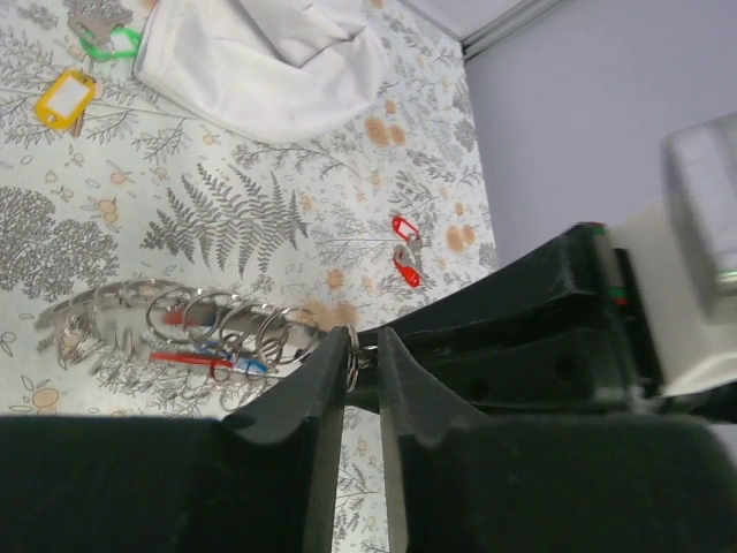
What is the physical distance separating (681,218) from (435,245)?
0.474 meters

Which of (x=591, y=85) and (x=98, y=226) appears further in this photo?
(x=591, y=85)

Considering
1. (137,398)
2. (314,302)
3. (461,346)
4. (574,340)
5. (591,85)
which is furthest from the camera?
(591,85)

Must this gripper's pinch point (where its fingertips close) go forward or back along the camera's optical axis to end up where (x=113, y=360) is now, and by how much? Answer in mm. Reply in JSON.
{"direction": "forward", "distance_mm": 149}

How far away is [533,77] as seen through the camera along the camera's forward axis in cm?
73.5

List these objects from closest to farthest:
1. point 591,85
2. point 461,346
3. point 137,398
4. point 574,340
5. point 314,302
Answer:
point 574,340
point 461,346
point 137,398
point 314,302
point 591,85

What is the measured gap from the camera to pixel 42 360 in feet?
0.889

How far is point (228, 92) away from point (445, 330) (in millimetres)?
329

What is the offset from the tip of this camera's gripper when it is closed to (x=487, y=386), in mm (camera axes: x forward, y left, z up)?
(5, -44, -17)

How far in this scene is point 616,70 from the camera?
2.128ft

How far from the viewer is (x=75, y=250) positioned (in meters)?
0.296

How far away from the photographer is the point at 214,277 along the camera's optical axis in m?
0.362

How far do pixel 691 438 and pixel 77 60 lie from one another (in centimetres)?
41.1

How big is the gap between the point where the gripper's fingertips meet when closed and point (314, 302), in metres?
0.285

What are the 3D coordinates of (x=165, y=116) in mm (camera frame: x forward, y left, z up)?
(360, 167, 134)

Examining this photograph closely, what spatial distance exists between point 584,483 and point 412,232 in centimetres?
53.4

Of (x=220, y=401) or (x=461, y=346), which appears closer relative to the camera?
(x=461, y=346)

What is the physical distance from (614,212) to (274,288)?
1.696 ft

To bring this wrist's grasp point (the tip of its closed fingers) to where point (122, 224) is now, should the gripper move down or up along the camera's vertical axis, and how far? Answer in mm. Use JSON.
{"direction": "up", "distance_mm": 61}

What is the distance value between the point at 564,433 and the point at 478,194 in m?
0.700

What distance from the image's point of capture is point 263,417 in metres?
0.079

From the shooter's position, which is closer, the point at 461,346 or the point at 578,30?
the point at 461,346

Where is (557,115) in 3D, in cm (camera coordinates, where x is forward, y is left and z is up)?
(70.7, -29.7, 26.5)

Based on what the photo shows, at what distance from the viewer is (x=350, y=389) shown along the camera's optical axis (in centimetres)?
17.8

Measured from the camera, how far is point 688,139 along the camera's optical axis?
0.341 feet

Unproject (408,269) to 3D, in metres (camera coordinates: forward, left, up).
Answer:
(0.538, -0.044, 0.016)

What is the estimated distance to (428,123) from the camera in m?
0.639
